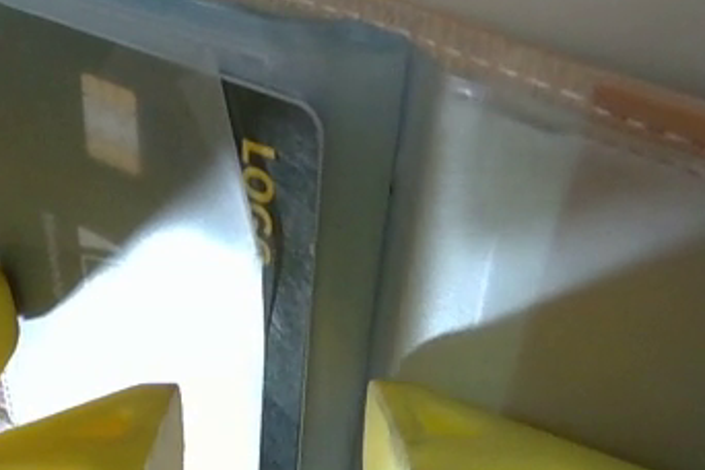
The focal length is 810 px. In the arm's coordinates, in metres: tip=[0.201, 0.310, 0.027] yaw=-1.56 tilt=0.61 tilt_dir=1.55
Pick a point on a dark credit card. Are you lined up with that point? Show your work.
Dark credit card: at (279, 238)
Spot straight below the gripper: (283, 415)
Error right in the image ~ -0.001 m
Error up in the image ~ 0.025 m
Image right, in the arm's axes = (cos(yaw), sin(yaw)) = (cos(-1.56), sin(-1.56)) = (0.011, -1.000)
Image up, in the arm's axes = (-sin(yaw), cos(yaw)) = (1.000, 0.011)
Move = error right * image right + error up * image up = -0.001 * (0.011, -1.000) + 0.025 * (1.000, 0.011) = (0.025, 0.001) m
Target = tip + move = (0.201, 0.310) + (0.025, 0.001) = (0.226, 0.311) m
Distance to move = sqrt(0.025**2 + 0.001**2) = 0.025 m
Lined up (within 0.02 m)? 0.025 >= 0.02, so no
